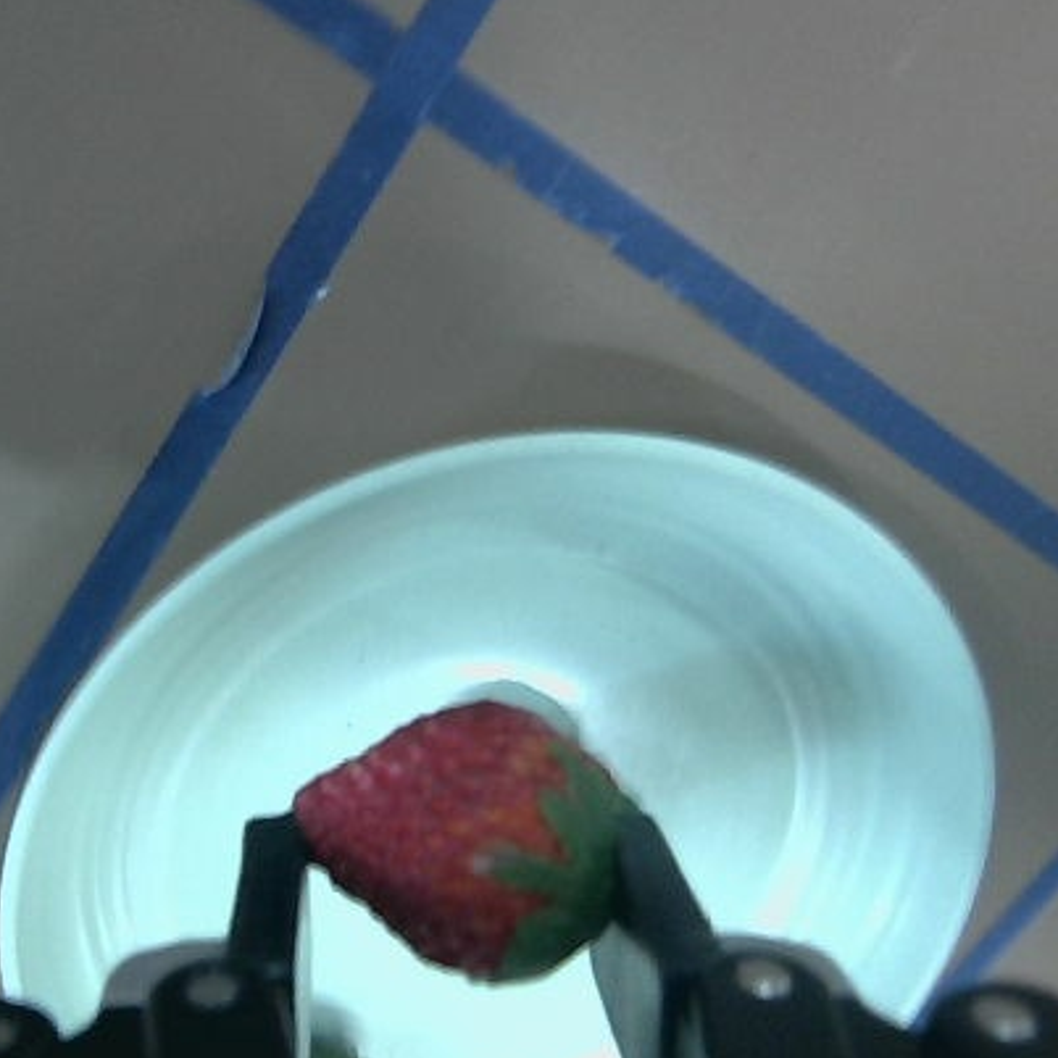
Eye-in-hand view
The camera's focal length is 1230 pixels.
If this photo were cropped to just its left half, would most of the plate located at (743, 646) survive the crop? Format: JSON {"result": "no"}
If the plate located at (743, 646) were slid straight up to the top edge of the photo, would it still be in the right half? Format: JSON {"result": "yes"}
